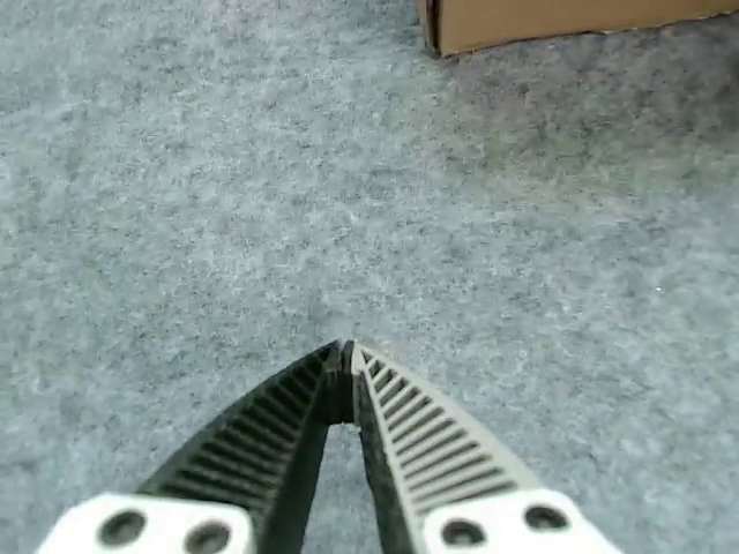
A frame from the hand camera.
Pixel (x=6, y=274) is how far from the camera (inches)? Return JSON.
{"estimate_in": 6.2}
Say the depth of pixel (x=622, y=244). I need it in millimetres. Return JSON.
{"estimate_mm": 138}
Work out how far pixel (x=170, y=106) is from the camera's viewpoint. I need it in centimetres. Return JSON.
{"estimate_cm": 16.3}
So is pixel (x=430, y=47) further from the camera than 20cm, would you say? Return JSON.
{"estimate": false}
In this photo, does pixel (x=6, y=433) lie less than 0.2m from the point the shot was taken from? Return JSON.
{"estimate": true}
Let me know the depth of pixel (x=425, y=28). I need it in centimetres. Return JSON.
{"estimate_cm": 14.8}
